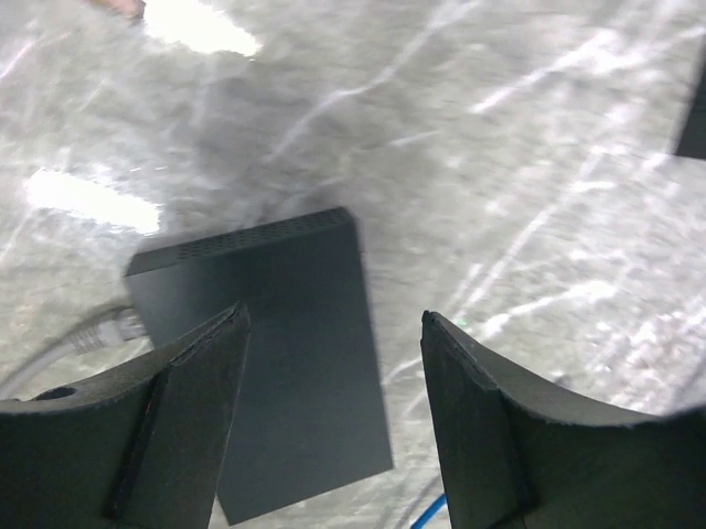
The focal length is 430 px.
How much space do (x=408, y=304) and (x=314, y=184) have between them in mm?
89

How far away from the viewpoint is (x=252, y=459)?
0.737 ft

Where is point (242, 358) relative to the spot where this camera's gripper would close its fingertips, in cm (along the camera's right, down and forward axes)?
(-3.0, 1.3, -0.6)

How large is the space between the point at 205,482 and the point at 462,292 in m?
0.18

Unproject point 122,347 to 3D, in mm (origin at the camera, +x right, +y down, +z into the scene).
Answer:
(-110, 39, 207)

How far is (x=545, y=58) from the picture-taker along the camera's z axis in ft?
0.70

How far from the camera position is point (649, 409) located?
14.12 inches

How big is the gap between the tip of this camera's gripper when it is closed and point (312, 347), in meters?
0.07

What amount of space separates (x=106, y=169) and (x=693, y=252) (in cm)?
36.4

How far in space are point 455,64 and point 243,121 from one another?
0.334ft

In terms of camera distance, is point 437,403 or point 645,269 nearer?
point 437,403

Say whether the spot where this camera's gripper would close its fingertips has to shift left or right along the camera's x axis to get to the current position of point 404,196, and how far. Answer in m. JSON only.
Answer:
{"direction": "right", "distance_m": 0.033}

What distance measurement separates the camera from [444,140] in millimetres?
214

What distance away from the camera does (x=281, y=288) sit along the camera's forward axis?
0.632ft

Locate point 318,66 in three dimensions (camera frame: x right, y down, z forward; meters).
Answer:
(-0.014, -0.086, 0.185)

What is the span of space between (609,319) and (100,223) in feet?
1.04

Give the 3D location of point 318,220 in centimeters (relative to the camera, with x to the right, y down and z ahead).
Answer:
(-1.5, -2.1, 19.8)

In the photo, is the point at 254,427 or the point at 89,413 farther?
the point at 254,427

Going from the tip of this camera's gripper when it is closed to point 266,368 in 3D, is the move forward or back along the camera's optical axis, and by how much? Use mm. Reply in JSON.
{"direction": "forward", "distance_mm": 57}

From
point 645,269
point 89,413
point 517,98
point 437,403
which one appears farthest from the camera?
point 645,269

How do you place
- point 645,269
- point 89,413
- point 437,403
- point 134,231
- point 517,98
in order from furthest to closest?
point 645,269 > point 517,98 > point 134,231 > point 437,403 > point 89,413

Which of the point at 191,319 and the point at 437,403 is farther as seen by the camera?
the point at 191,319

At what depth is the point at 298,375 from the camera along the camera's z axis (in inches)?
8.39

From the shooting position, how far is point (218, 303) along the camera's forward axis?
18.7cm

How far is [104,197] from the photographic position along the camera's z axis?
180 mm

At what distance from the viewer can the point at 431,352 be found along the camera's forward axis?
13.4 cm

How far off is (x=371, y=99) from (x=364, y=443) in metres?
0.18
